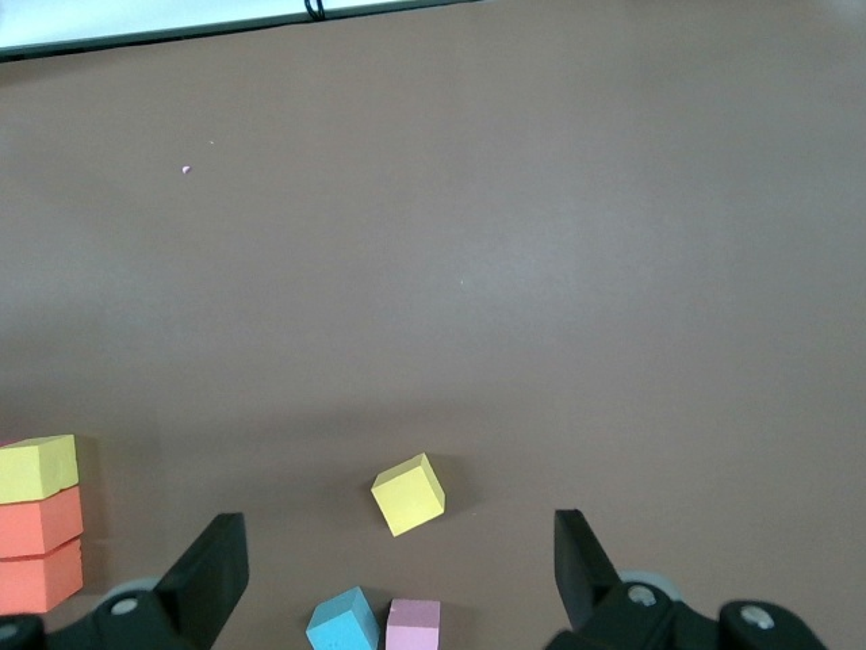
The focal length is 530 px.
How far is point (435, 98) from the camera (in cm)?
63.3
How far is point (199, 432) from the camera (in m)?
0.650
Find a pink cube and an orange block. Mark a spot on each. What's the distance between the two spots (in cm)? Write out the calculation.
Pink cube: at (413, 619), depth: about 60.4 cm
Orange block: at (34, 527), depth: about 59.1 cm
Gap across the image: about 44.5 cm
Depth gap = 60.4 - 59.1 = 1.3 cm
Straight-line distance = sqrt(gap across the image^2 + depth gap^2) = sqrt(44.5^2 + 1.3^2) = 44.5 cm
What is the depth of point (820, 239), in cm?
61.8
